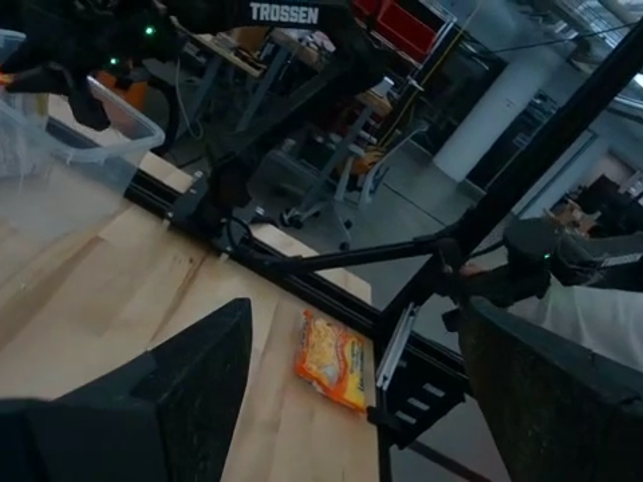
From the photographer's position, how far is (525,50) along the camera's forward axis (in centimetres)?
520.6

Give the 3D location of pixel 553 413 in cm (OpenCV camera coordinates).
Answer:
(3.8, 2.8, 6.9)

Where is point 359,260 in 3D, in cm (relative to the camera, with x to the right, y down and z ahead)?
(6.4, 3.2, 72.7)

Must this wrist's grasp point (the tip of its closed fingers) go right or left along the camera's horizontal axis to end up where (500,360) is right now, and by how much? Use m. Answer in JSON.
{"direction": "right", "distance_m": 0.025}

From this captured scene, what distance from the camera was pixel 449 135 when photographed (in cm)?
559.3

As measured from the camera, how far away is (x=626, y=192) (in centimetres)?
523.7

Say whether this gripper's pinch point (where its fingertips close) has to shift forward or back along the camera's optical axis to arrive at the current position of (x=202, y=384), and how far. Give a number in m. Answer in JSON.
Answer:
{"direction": "back", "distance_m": 0.036}

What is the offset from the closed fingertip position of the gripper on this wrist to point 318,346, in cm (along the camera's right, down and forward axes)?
(-1.5, 13.5, 53.1)

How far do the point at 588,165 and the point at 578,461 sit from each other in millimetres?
6258

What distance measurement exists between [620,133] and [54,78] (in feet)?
20.40

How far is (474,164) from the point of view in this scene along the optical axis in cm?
563.3

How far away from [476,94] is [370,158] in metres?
3.15

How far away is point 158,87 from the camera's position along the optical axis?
2775 mm

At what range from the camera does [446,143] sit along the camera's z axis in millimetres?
5613

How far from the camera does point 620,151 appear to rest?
521.8 cm

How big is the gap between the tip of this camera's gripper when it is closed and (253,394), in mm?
477

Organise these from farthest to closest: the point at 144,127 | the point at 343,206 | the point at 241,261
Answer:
the point at 343,206 → the point at 241,261 → the point at 144,127

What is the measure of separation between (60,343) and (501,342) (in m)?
0.48

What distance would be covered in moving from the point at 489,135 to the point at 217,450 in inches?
234.49

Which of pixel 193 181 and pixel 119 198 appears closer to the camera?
pixel 119 198

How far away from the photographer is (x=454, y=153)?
5627 mm

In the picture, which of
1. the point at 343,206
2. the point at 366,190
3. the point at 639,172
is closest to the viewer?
the point at 366,190

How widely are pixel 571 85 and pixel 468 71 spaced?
1222 millimetres

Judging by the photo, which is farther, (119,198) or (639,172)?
(639,172)

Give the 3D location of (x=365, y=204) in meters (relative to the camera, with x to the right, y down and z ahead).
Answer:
(0.309, -0.262, 3.104)

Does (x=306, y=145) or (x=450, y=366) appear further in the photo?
(x=306, y=145)

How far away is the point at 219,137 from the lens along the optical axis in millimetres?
669
